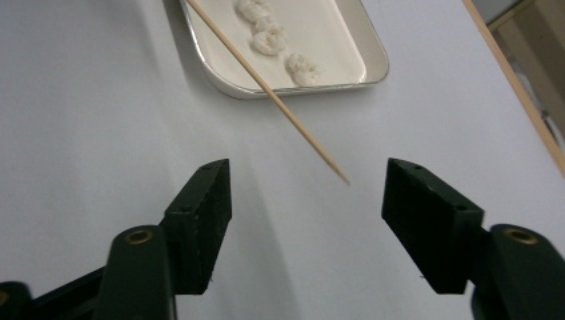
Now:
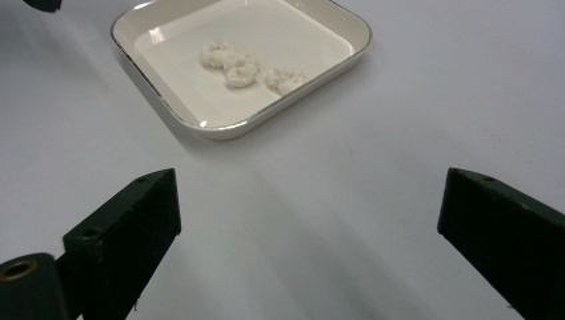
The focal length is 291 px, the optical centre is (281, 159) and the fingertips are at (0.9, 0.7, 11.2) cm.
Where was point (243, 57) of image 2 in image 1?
[278, 27]
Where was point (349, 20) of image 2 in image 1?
[376, 49]
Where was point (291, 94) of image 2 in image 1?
[306, 88]
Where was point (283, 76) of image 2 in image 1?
[304, 66]
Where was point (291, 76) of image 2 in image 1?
[310, 70]
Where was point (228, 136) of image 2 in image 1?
[233, 94]
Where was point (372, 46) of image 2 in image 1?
[383, 83]
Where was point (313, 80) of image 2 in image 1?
[327, 86]
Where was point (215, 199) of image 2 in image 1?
[199, 147]
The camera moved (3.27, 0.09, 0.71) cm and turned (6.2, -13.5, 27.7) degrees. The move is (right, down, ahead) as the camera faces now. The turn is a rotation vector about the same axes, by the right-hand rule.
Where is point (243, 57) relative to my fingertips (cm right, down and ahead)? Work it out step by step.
In image 1: (278, 27)
Lens distortion: small
With the camera's turn undone = (278, 27) rotated by (-6.2, 13.5, -27.7) degrees = (292, 62)
Parallax in x = 292 - 243 = 49 px
Pixels from centre = 292 - 281 = 11 px
Depth = (focal length · move right - pixels from centre · move ahead) / parallax = (291 · 3.27 - 11 · 0.71) / 49 = (951.57 - 7.81) / 49 = 943.76 / 49 = 19.3 cm
Right of the camera = (x - centre x) · depth / focal length = (243 - 281) · 19.3 / 291 = -2.5 cm
Down from the camera = (y - centre y) · depth / focal length = (57 - 159) · 19.3 / 291 = -6.8 cm
From the fingertips = (right, down, depth) - fingertips = (-2.5, -6.8, 19.3) - (0.9, 0.7, 11.2) = (-3.4, -7.5, 8.1) cm
Between the fingers? no
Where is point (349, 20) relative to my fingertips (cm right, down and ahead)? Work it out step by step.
In image 1: (376, 49)
Lens distortion: small
With the camera's turn undone = (376, 49) rotated by (-6.2, 13.5, -27.7) degrees = (390, 26)
Parallax in x = 390 - 349 = 41 px
Pixels from centre = 390 - 281 = 109 px
Depth = (focal length · move right - pixels from centre · move ahead) / parallax = (291 · 3.27 - 109 · 0.71) / 41 = (951.57 - 77.39) / 41 = 874.18 / 41 = 21.3 cm
Right of the camera = (x - centre x) · depth / focal length = (349 - 281) · 21.3 / 291 = 5.0 cm
Down from the camera = (y - centre y) · depth / focal length = (20 - 159) · 21.3 / 291 = -10.2 cm
From the fingertips = (right, down, depth) - fingertips = (5.0, -10.2, 21.3) - (0.9, 0.7, 11.2) = (4.1, -10.9, 10.1) cm
Between the fingers? no
